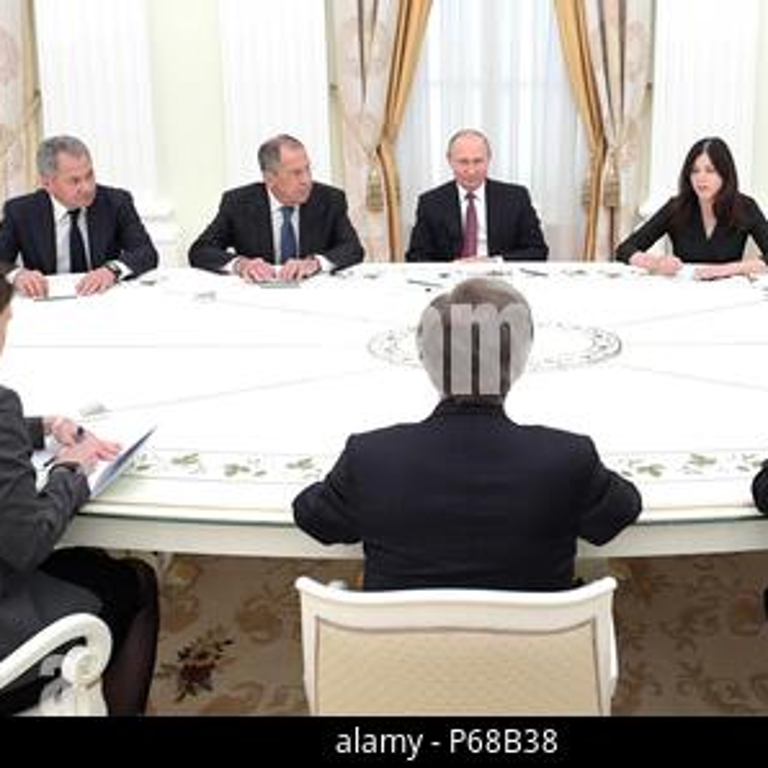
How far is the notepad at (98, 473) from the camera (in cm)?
223.0
